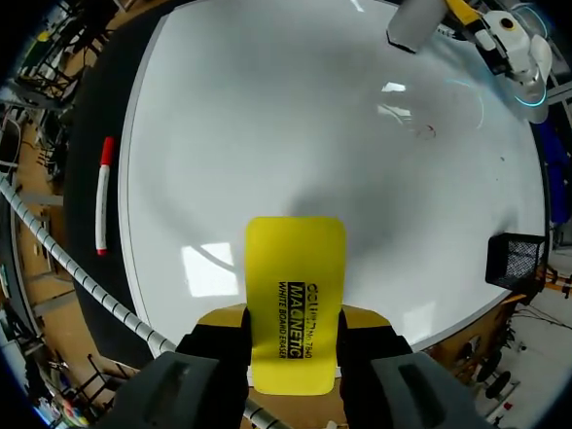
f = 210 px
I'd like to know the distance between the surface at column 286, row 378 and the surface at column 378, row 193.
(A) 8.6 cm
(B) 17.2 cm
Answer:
(B)
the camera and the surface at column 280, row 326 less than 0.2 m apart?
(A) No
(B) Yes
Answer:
(B)
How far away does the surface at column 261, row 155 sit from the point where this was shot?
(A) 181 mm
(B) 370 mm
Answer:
(A)
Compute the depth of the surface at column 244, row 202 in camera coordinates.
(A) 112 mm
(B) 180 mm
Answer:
(B)
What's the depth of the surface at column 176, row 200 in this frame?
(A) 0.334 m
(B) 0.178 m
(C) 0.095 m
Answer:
(B)
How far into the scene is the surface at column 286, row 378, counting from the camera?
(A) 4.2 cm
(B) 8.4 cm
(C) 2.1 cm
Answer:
(B)
